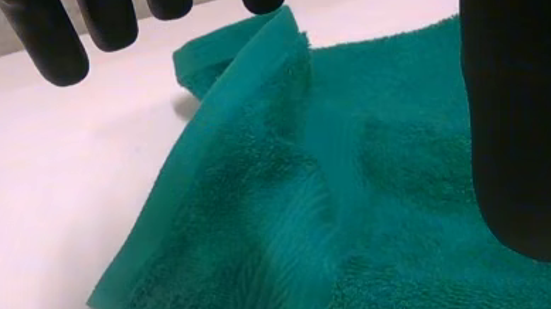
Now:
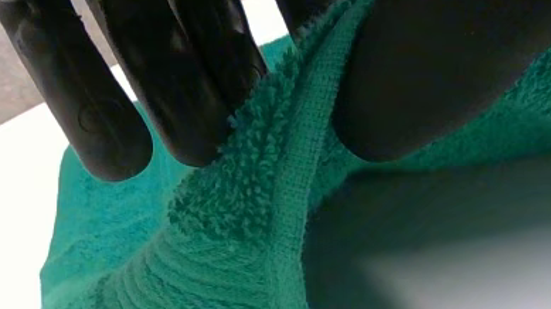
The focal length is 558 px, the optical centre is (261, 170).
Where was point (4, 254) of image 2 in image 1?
out of view
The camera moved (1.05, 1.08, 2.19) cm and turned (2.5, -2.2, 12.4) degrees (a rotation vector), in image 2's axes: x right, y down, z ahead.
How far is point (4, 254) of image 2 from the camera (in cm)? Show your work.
In image 1: out of view, so can't triangulate
Estimated depth: about 35.9 cm
